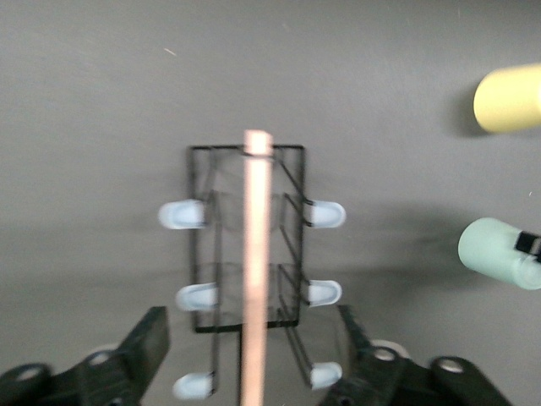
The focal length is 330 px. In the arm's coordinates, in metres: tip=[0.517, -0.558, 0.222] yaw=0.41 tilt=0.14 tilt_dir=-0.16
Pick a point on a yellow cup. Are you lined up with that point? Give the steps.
Yellow cup: pixel (508, 95)
Where the gripper would land: (247, 285)
Error right in the picture ~ 0.303 m
Error up in the picture ~ 0.145 m
Picture right, in the arm's axes = (cos(yaw), sin(yaw)) = (cos(0.41), sin(0.41)) = (0.917, 0.399)
Picture up, in the arm's axes = (-sin(yaw), cos(yaw)) = (-0.399, 0.917)
Move = error right * picture right + error up * picture up = 0.303 * (0.917, 0.399) + 0.145 * (-0.399, 0.917) = (0.220, 0.254) m
Goal = tip + move = (0.517, -0.558) + (0.220, 0.254) = (0.737, -0.304) m
Length of the move = sqrt(0.220**2 + 0.254**2) = 0.336 m
Lined up (within 0.02 m)? 0.336 >= 0.02, so no
